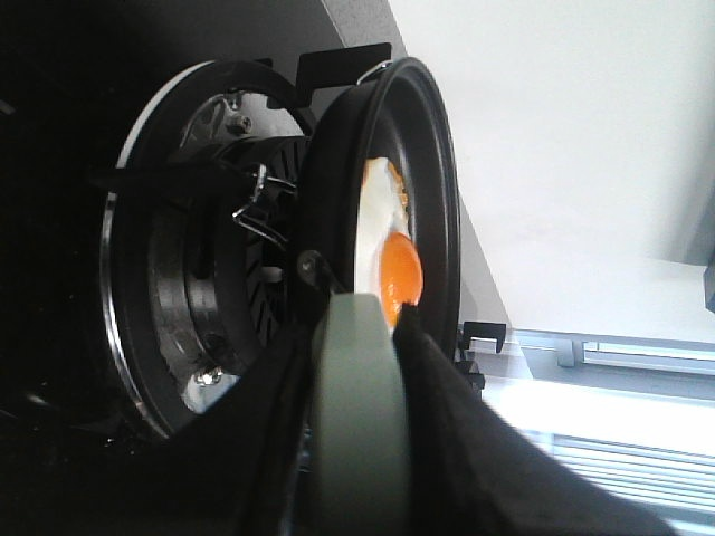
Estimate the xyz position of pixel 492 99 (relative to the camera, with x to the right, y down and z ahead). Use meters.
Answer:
(0.129, -0.138, 0.530)

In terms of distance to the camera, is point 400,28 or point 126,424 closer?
point 126,424

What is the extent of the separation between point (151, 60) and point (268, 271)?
0.095 metres

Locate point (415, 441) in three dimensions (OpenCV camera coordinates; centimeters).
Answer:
(0.9, 3.2, 9.0)

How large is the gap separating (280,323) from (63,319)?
0.083m

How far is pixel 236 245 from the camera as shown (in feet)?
0.681

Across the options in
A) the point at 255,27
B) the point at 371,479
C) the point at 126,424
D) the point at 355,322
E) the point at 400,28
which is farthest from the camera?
the point at 400,28

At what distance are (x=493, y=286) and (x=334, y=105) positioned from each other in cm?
84.2

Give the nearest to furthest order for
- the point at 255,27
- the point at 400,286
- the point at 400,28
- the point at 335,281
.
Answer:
the point at 335,281 < the point at 400,286 < the point at 255,27 < the point at 400,28

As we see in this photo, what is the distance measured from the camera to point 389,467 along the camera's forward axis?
0.282 feet

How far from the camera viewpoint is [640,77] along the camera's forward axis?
471 mm

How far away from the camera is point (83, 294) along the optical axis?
18.5cm

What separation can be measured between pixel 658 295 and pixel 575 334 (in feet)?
1.010

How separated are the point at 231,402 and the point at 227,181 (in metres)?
0.090

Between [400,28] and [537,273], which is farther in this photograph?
[537,273]

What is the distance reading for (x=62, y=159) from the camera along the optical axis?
180 millimetres

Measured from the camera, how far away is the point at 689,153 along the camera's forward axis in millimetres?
556

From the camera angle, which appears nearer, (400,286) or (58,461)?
(58,461)

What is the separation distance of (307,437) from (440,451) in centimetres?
2.4

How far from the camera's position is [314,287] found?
16.3cm

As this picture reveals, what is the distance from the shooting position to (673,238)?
0.727 m

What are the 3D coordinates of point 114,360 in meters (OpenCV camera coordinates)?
(-0.084, 0.040, 0.190)

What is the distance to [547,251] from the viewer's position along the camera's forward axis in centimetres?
83.2
